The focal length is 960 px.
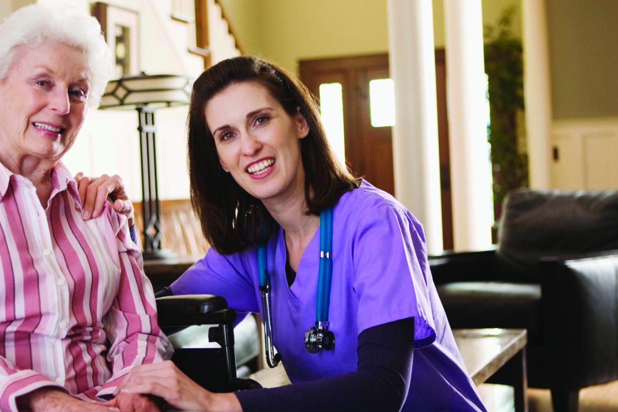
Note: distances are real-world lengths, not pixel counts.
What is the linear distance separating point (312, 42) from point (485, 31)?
170cm

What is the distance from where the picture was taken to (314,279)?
62.3 inches

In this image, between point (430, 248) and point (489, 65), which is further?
point (489, 65)

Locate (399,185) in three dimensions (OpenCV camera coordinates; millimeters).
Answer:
(498, -111, 5360)

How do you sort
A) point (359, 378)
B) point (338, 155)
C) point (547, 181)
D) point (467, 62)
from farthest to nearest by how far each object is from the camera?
1. point (547, 181)
2. point (467, 62)
3. point (338, 155)
4. point (359, 378)

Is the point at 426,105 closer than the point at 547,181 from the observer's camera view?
Yes

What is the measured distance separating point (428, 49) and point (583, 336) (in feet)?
6.76

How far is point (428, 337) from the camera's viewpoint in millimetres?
1471

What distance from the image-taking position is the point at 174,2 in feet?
22.4

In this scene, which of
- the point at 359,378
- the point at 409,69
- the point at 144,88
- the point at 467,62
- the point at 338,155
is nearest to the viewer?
the point at 359,378

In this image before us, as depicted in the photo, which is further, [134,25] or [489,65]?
[489,65]

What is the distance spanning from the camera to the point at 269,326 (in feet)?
5.43

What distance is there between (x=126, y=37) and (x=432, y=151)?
2.06 metres

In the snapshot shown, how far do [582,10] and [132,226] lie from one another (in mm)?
7757

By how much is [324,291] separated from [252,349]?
2.33 metres

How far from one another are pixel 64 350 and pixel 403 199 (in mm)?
3904

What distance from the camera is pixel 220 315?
5.57ft

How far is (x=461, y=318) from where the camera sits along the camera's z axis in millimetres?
4080

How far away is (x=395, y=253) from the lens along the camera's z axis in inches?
57.7

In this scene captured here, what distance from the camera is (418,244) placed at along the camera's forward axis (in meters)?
1.58

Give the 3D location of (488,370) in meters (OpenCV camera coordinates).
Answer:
(0.47, 0.44, 2.57)

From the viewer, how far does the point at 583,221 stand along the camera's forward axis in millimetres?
4403

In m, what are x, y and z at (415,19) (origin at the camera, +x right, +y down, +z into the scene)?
(0.56, -0.99, 5.17)
